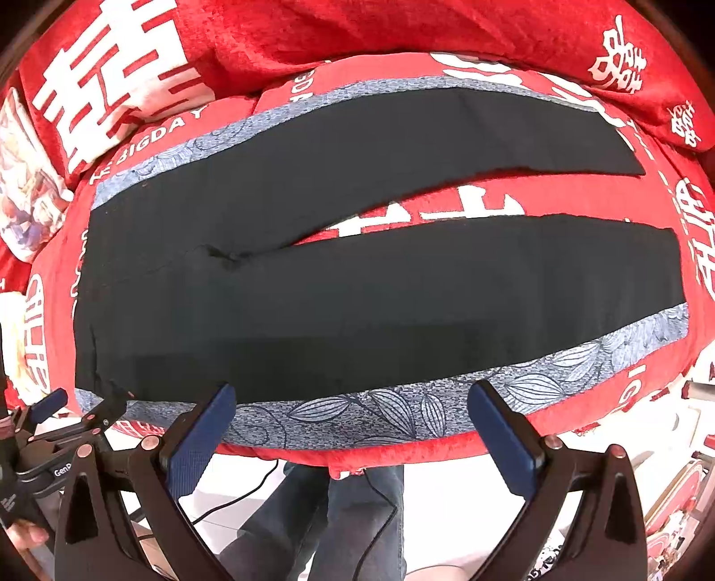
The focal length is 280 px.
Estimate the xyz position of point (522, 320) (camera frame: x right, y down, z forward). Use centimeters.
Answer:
(13.6, 1.3, 18.8)

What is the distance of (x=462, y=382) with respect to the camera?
7.59 inches

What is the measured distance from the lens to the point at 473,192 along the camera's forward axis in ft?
0.692

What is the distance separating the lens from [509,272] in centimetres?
19.4

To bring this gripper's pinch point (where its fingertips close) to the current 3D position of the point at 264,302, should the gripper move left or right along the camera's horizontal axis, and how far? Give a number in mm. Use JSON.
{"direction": "left", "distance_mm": 72}

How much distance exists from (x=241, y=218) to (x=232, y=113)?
23.0 centimetres

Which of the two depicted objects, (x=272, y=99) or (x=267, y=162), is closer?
(x=267, y=162)

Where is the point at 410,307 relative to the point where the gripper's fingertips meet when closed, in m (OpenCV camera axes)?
(0.043, -0.034, 0.073)

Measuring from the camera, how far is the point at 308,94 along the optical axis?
27.9cm

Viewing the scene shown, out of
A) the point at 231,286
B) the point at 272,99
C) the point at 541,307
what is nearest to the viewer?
the point at 541,307

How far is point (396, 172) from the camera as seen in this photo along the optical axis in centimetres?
21.8

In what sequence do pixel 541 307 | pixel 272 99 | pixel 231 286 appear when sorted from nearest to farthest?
pixel 541 307 < pixel 231 286 < pixel 272 99

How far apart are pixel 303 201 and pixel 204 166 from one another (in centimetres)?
14.2

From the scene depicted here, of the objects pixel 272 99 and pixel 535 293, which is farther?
pixel 272 99

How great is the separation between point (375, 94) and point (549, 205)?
21.8 cm

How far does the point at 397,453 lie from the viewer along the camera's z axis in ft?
0.693

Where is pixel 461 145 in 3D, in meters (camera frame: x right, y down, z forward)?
(0.105, -0.150, 0.214)

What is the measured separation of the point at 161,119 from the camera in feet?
1.013

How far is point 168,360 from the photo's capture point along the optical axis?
0.225 meters

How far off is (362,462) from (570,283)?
246 millimetres

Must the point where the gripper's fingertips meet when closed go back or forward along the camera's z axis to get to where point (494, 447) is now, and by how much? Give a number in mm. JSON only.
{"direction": "back", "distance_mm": 47}

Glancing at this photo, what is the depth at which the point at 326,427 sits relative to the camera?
0.670 ft

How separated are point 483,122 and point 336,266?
0.714ft

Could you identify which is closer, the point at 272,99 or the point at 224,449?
the point at 224,449

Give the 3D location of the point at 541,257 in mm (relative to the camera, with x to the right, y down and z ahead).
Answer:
(163, -40, 192)

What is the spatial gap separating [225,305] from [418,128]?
0.246m

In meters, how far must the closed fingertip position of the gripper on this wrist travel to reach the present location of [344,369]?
0.076
